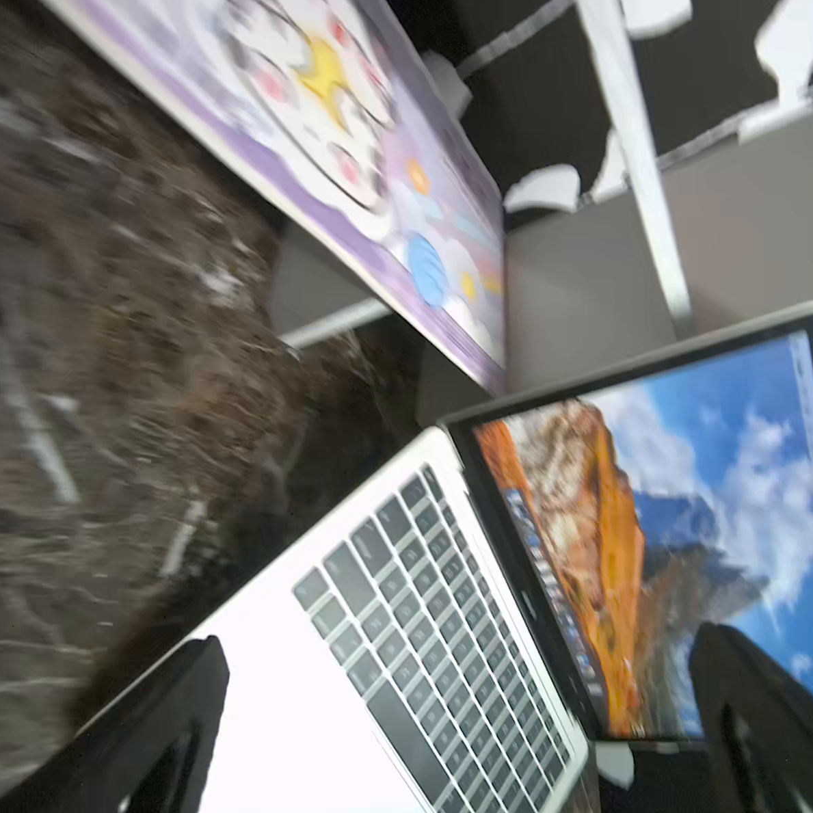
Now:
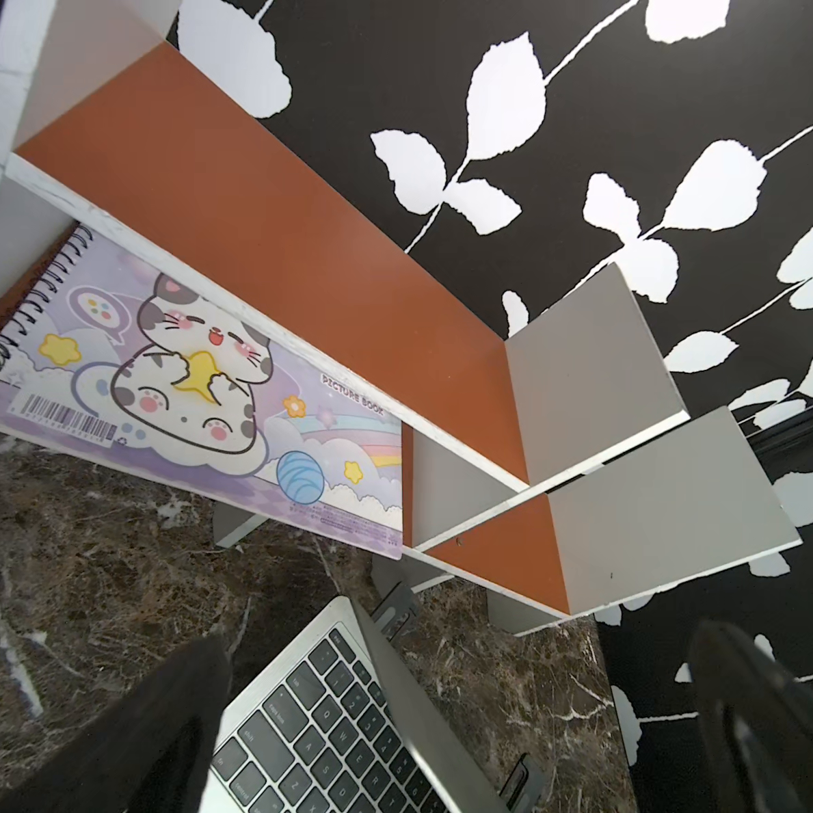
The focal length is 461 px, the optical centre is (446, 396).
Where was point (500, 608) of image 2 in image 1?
hidden
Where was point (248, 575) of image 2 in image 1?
[302, 387]
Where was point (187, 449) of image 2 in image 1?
[317, 176]
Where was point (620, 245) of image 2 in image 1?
[773, 96]
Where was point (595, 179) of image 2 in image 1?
[794, 1]
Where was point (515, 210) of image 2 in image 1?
[682, 7]
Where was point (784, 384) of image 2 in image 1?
out of view
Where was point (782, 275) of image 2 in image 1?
out of view
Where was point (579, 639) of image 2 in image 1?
hidden
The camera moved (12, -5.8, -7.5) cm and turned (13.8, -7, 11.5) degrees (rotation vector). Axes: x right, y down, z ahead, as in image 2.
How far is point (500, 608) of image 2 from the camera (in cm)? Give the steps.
Same point in image 1: hidden, so can't triangulate
Depth by eye ≈ 58.9 cm
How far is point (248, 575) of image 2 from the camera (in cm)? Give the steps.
Same point in image 1: (302, 387)
Lens distortion: small, but non-square pixels can throw off triangulation
Depth by eye ≈ 40.5 cm
